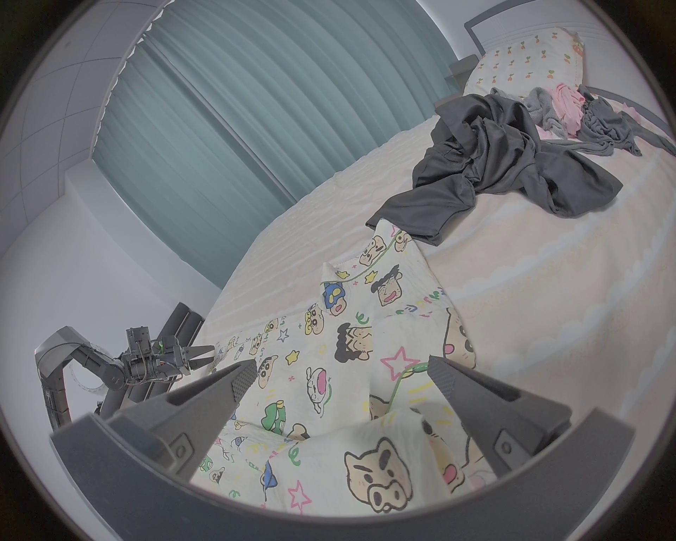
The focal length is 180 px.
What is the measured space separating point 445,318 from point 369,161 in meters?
0.85

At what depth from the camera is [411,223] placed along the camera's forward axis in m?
0.23

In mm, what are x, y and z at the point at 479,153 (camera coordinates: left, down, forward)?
(-196, -163, 183)

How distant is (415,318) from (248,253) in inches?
46.11

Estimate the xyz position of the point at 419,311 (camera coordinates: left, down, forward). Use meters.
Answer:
(-0.069, 0.034, 0.143)

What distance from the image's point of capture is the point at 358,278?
0.871 feet

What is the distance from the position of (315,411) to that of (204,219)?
6.646ft

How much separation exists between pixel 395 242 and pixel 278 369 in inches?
9.68

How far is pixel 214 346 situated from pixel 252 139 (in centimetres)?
138.9

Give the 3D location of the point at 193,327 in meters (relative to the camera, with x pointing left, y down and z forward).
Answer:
(1.627, 0.639, 1.674)

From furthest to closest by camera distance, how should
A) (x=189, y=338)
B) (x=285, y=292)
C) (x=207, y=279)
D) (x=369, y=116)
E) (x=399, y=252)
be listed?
(x=207, y=279) > (x=189, y=338) > (x=369, y=116) > (x=285, y=292) > (x=399, y=252)

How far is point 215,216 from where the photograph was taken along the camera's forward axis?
5.013ft

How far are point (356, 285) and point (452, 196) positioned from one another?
0.625 ft

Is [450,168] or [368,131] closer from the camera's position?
[450,168]

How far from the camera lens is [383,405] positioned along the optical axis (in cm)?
10.7

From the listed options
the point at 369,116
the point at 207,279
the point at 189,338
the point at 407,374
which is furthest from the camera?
the point at 207,279

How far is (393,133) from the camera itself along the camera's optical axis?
3.516ft

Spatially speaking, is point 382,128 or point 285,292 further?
point 382,128

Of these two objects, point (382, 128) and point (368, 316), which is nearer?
point (368, 316)

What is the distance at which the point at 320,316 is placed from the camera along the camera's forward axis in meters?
0.26

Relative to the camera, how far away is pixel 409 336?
13.3 cm

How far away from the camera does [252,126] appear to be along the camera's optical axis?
1034 millimetres

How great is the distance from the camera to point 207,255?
6.014 feet
